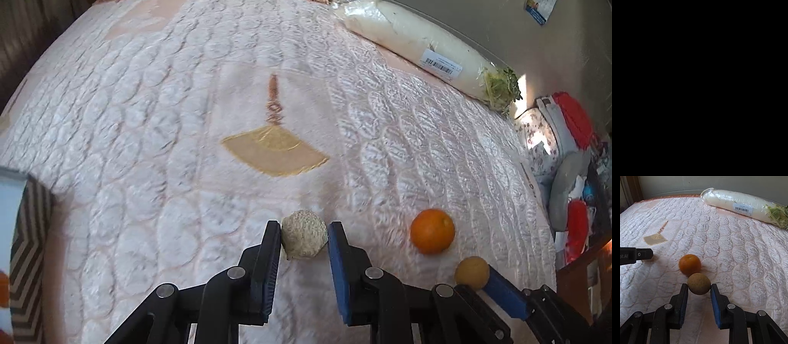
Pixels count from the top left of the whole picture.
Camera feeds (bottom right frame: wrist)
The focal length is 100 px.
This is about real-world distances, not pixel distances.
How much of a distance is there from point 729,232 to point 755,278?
0.124m

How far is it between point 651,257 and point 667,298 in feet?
0.259

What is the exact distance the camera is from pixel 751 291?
0.138 metres

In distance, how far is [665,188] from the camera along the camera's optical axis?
56.8cm

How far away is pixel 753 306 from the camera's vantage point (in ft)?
0.402

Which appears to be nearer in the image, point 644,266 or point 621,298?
point 621,298

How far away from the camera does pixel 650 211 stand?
34.1 cm

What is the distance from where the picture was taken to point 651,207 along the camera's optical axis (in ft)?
1.222

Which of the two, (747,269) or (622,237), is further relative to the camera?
(622,237)

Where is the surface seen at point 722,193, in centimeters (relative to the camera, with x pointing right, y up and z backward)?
(6.2, 20.8, -26.6)

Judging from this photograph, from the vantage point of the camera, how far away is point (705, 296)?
0.451 feet

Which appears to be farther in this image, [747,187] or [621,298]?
[747,187]

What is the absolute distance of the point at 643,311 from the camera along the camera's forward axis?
0.118 m

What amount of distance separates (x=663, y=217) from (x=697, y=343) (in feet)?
1.097

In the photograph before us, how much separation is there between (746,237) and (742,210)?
0.105 meters

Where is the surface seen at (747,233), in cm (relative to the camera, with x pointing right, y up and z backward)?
(10.5, 6.3, -22.6)
